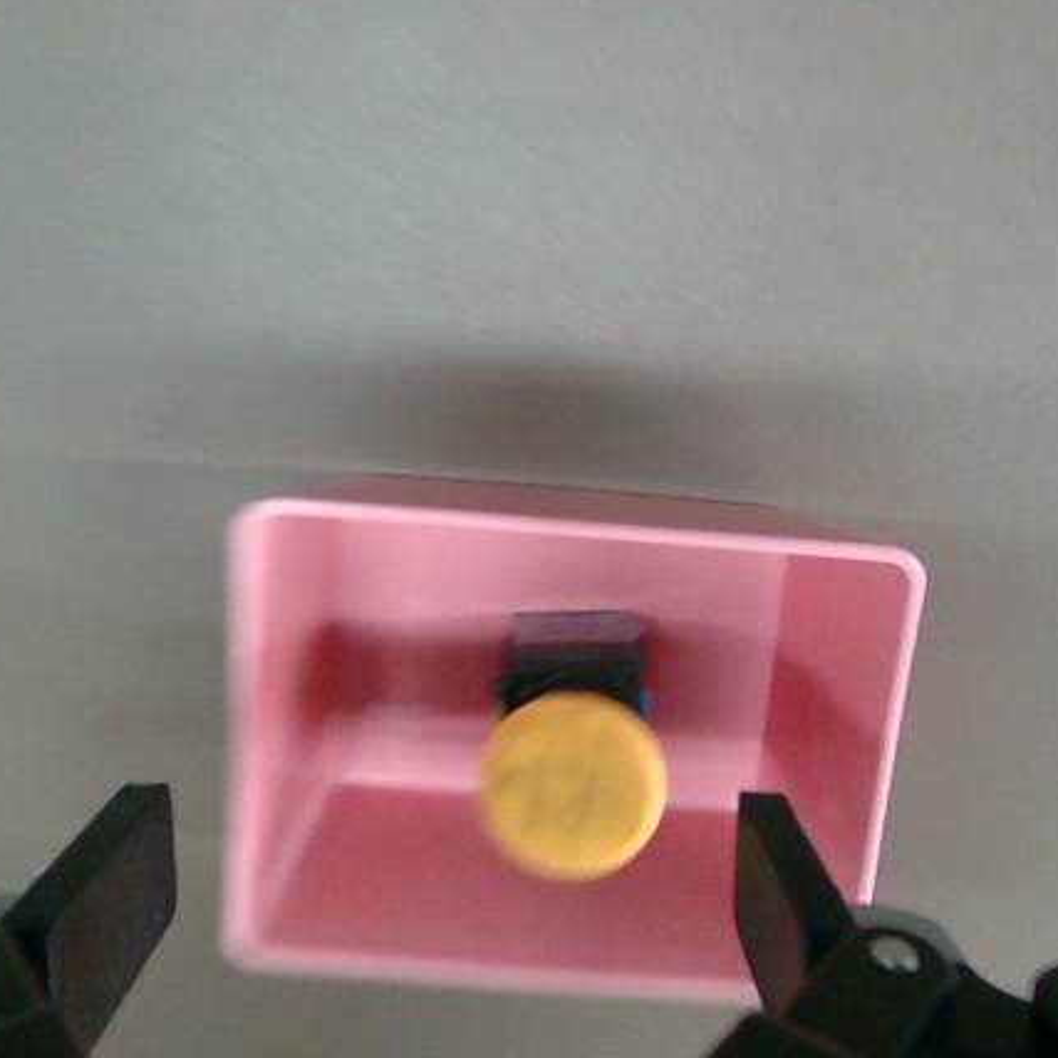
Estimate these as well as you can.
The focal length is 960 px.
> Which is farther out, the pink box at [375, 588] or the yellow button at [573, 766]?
The pink box
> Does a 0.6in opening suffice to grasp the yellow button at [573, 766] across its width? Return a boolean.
False
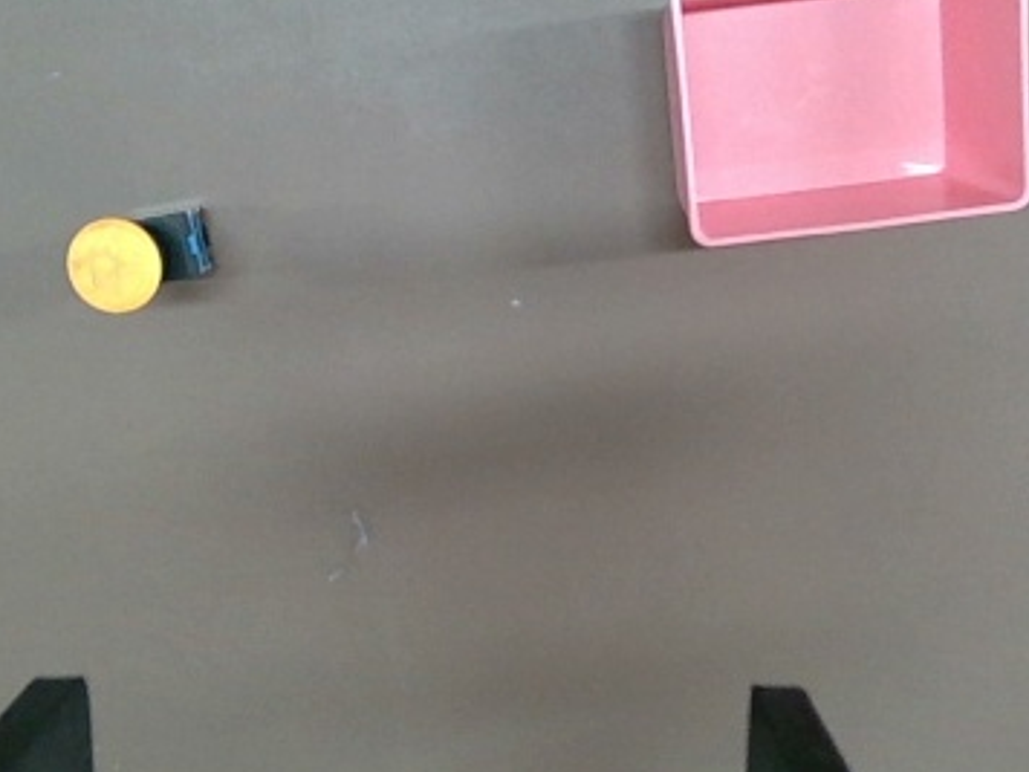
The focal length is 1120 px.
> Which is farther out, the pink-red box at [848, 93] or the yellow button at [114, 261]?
The pink-red box
